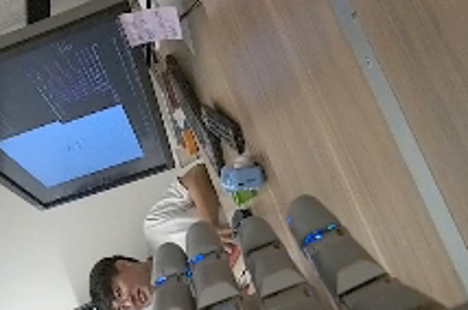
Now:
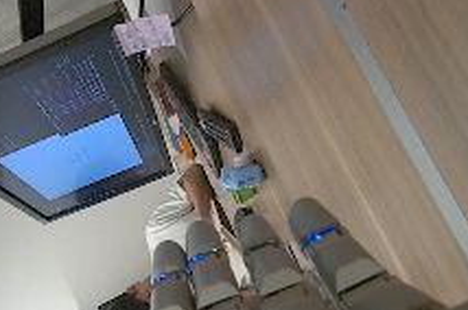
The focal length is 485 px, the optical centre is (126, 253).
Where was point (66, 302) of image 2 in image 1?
[60, 290]
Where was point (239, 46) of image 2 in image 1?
[245, 46]
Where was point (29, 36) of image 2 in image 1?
[35, 18]
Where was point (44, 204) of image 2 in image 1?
[42, 190]
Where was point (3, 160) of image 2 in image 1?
[1, 144]
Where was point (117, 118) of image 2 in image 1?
[118, 109]
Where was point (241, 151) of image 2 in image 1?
[243, 152]
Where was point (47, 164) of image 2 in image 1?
[46, 151]
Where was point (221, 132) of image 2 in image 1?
[224, 130]
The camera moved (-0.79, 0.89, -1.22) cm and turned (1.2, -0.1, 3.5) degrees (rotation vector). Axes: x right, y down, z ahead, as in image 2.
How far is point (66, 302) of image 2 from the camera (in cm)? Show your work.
Same point in image 1: (60, 290)
Lens distortion: small
Corrected for the turn = (60, 290) rotated by (-1.2, 0.1, -3.5) degrees = (63, 304)
Shift in x = 63 - 66 = -3 px, too small to triangulate
Depth ~ 241.9 cm
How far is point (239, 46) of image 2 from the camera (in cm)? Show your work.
Same point in image 1: (245, 46)
Lens distortion: small, but non-square pixels can throw off triangulation
Depth ~ 48.9 cm
